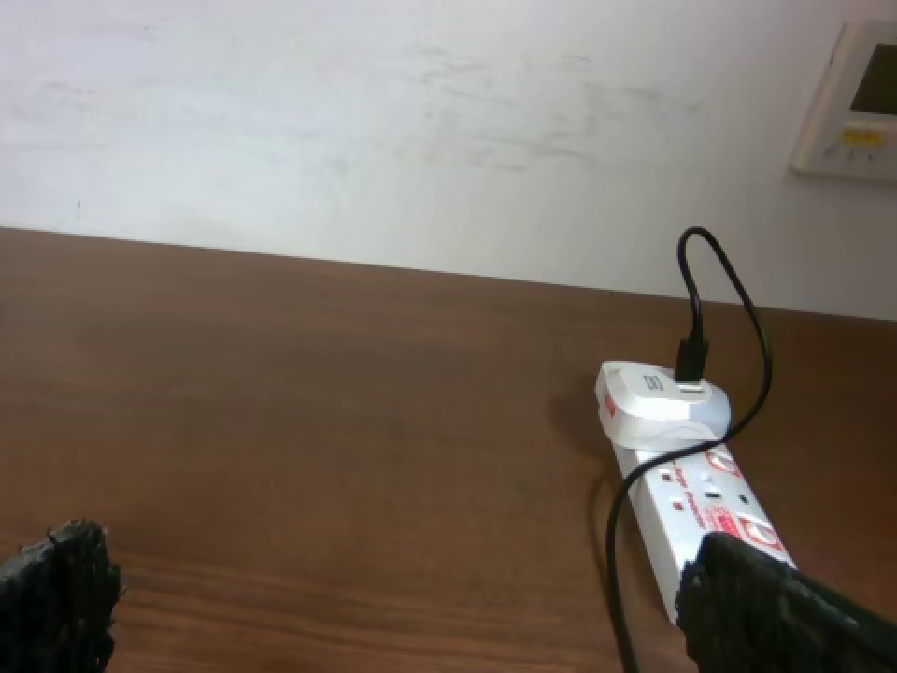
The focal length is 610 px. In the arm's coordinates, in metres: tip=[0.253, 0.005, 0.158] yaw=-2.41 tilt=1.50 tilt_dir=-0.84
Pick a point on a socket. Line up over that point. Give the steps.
Socket: pixel (711, 515)
Spot straight below the gripper: below the image
Gap right in the image ≈ 0.170 m
Gap up in the image ≈ 0.166 m
Image right, in the arm's axes = (cos(yaw), sin(yaw)) = (cos(-2.41), sin(-2.41)) = (-0.744, -0.668)
Image up, in the arm's axes = (-sin(yaw), cos(yaw)) = (0.668, -0.744)
Move = gap right × image right + gap up × image up = 0.170 × (-0.744, -0.668) + 0.166 × (0.668, -0.744) = (-0.016, -0.237) m
Target = tip + move = (0.253, 0.005) + (-0.016, -0.237) = (0.237, -0.232) m
Distance to move = √((-0.016)² + (-0.237)²) = 0.238 m
Already lined up (within 0.02 m)? 0.238 ≥ 0.02, so no
